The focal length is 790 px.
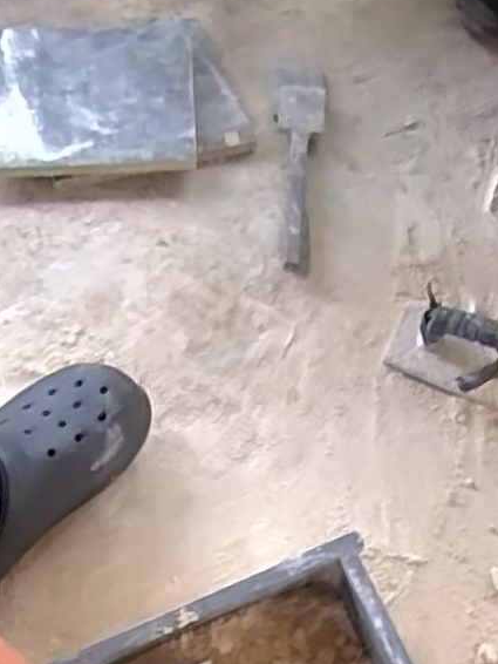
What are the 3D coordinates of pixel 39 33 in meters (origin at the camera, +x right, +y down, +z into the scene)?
(-0.268, -0.379, 1.021)

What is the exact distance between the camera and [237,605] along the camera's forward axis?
1.787ft

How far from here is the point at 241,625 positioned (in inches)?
21.75

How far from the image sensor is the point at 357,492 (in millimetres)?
736

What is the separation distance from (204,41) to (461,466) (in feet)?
2.158

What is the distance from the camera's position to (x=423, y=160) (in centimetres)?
98.7

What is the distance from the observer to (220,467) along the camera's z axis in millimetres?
736

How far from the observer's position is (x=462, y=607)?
0.685 meters

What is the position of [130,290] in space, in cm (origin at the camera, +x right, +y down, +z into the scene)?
(-12.5, -4.3, 83.3)

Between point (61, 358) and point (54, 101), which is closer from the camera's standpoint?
point (61, 358)

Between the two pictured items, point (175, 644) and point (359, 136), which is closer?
point (175, 644)

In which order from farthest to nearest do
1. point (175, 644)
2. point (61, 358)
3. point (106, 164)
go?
point (106, 164)
point (61, 358)
point (175, 644)

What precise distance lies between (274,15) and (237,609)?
2.820 feet

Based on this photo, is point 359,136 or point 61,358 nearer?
point 61,358

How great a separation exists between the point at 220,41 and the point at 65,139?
29.6 centimetres

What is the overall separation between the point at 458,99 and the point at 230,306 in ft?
1.529

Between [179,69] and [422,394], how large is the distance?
1.676 ft

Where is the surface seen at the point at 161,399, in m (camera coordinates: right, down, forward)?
(-0.086, 0.067, 0.765)

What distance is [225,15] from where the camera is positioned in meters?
1.118

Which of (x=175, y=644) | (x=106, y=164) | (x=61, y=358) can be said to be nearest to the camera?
(x=175, y=644)

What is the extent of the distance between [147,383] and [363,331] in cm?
23.8

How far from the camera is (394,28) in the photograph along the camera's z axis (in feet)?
3.687

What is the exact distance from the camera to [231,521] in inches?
27.84
